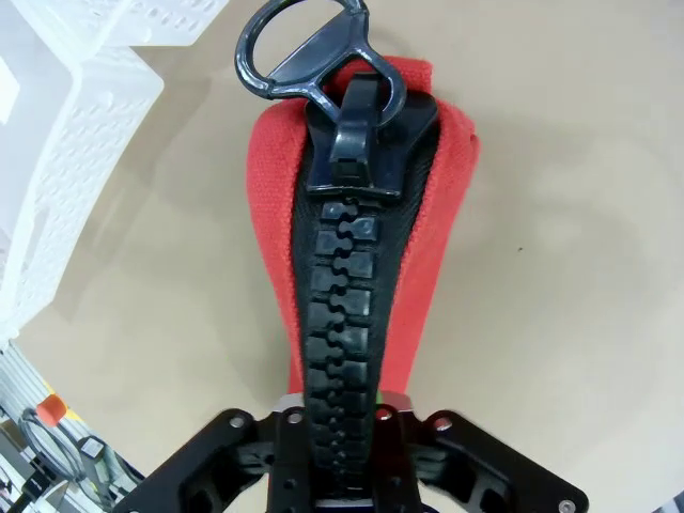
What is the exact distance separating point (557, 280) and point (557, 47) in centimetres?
11.2

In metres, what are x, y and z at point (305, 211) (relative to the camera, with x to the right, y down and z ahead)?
(-0.008, -0.012, 0.085)

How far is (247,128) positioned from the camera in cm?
17.3

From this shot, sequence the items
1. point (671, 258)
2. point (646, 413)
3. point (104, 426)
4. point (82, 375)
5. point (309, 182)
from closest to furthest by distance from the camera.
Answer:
point (309, 182) < point (671, 258) < point (646, 413) < point (82, 375) < point (104, 426)

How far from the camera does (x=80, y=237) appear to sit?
21.5 cm

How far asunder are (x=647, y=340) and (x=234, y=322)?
243mm

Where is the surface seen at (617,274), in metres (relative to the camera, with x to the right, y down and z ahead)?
(0.142, 0.005, 0.166)

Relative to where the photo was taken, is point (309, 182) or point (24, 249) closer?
point (309, 182)

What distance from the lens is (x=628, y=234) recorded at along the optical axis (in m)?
0.16

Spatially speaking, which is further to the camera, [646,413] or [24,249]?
[646,413]

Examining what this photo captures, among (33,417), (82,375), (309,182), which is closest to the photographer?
(309,182)

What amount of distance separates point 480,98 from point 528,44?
0.04m

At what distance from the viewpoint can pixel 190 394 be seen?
0.800 ft

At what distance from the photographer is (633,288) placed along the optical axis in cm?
16.6

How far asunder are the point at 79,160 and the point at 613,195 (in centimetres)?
25.0

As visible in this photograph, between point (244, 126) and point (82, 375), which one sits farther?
point (82, 375)

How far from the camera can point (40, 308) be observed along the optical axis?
219 mm

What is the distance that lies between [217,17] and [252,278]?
13.5cm

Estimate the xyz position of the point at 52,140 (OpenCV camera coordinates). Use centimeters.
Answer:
(-10.9, -4.6, 11.2)

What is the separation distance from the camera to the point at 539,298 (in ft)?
0.59

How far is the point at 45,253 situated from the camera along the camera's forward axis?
0.17 m

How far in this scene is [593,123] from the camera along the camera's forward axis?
0.14 metres

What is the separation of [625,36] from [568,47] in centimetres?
3.5
